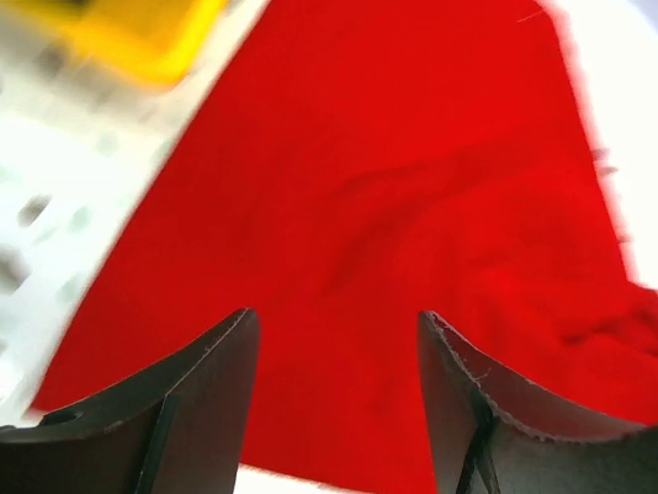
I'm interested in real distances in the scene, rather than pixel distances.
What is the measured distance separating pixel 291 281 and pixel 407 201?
0.348ft

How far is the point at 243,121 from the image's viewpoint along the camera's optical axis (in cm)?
30.5

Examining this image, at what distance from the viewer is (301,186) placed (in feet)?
1.046

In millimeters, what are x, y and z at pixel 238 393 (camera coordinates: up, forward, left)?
(-38, 125, 23)

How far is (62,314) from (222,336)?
0.609ft

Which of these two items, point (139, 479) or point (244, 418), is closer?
point (139, 479)

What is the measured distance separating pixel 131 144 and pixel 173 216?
46 millimetres

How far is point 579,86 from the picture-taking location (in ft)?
1.426

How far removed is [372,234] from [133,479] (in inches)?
10.99

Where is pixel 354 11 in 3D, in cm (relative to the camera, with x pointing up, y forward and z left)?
(16.8, 33.9, -1.8)

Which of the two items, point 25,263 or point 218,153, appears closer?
point 25,263

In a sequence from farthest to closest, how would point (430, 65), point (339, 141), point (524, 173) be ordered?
point (524, 173) → point (430, 65) → point (339, 141)

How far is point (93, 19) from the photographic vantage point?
21.6 centimetres

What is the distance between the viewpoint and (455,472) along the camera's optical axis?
92 mm

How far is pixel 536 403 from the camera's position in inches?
3.07

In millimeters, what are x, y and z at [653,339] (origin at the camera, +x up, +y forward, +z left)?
(-92, 454, -323)

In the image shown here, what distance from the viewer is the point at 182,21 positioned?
0.764 ft

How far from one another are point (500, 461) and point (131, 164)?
264 mm

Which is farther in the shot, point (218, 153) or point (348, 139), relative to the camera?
point (348, 139)

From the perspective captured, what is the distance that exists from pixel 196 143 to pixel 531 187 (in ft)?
0.912

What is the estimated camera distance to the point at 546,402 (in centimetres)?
7.8

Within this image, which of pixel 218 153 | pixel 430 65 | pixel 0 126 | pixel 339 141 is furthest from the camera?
pixel 430 65

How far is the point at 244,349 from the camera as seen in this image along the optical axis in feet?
0.429
